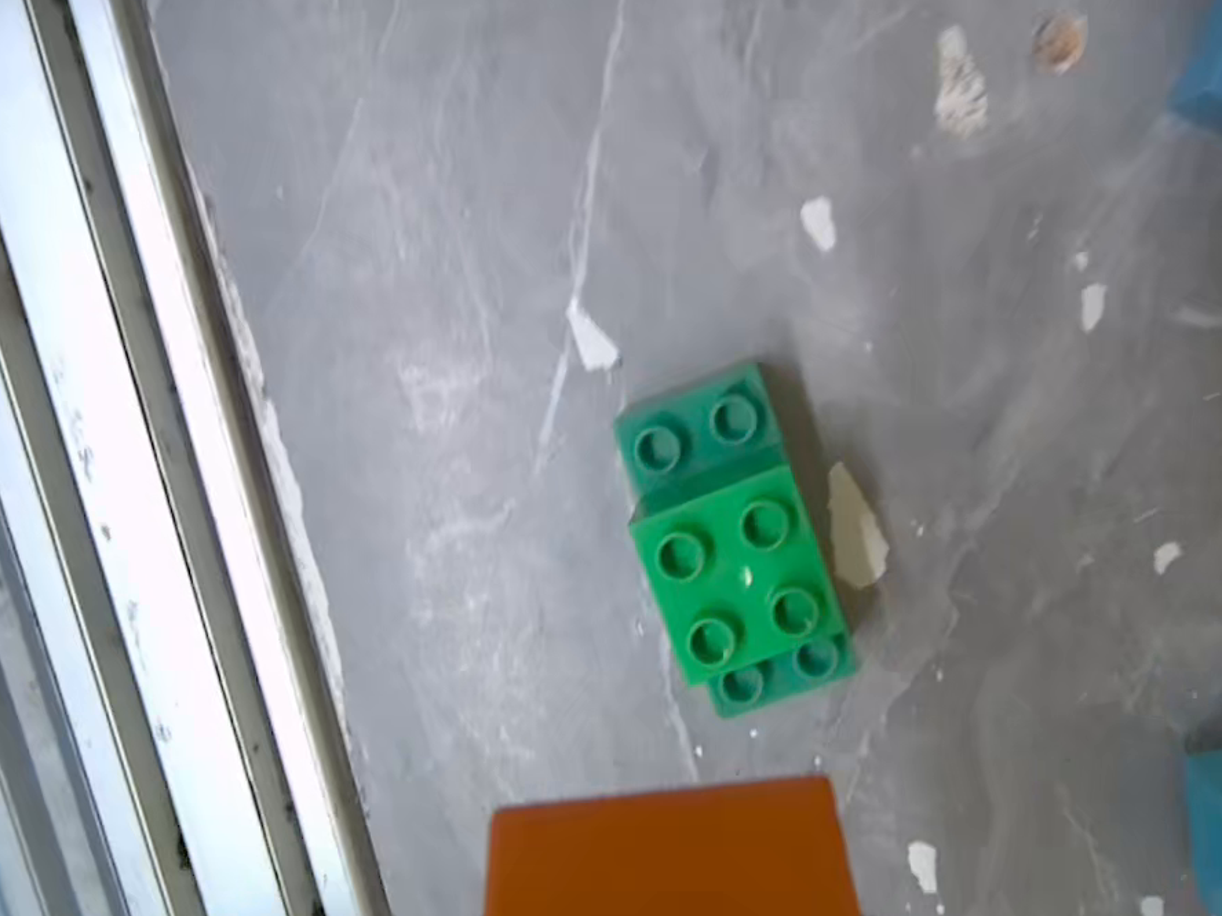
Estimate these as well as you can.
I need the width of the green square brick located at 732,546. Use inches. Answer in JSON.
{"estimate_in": 1.3}
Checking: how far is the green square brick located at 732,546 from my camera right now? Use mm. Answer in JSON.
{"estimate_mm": 181}
